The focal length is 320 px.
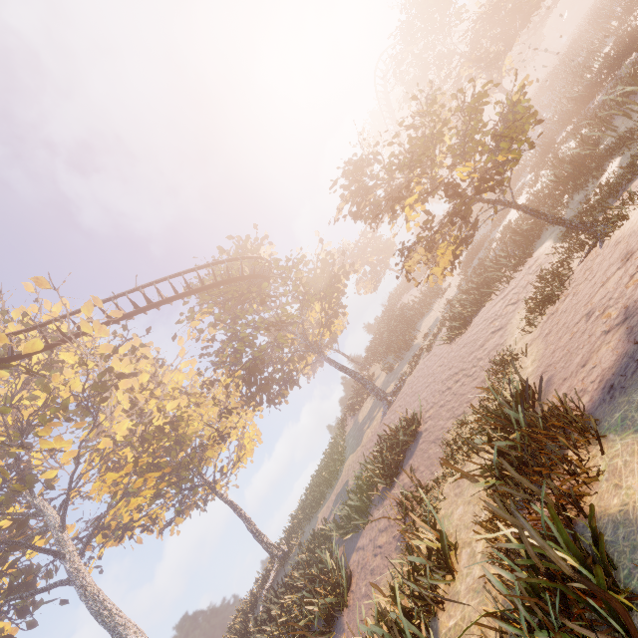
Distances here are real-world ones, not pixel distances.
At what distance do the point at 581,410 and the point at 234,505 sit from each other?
2880 centimetres

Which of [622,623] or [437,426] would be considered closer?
[622,623]

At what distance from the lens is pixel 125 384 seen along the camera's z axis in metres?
23.0

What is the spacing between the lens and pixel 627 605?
257cm

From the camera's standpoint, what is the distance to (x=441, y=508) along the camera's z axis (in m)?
8.19

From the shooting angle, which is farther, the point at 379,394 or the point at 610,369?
the point at 379,394

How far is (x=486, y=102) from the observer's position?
25.7ft

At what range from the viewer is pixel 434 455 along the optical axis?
10516 mm

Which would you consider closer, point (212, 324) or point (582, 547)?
point (582, 547)

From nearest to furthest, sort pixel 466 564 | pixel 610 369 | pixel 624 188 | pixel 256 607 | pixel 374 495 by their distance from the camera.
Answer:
1. pixel 610 369
2. pixel 466 564
3. pixel 624 188
4. pixel 374 495
5. pixel 256 607

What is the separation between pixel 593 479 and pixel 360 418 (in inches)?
1152

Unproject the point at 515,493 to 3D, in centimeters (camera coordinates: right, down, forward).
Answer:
(200, 178, 324)

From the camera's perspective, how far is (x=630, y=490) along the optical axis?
127 inches

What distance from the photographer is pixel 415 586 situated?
19.0 feet

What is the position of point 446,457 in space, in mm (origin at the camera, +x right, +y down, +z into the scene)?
(3757, 4081, 9430)

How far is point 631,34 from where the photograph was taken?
17.9 metres

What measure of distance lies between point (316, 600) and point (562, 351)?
10.4 m

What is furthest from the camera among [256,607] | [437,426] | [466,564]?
[256,607]

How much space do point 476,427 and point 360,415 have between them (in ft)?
79.4

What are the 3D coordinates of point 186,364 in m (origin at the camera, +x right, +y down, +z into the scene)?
(-12.80, 4.39, 30.91)

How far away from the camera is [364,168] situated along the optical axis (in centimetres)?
1062

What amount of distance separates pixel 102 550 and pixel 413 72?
45.0 meters

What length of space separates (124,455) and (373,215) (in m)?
31.0
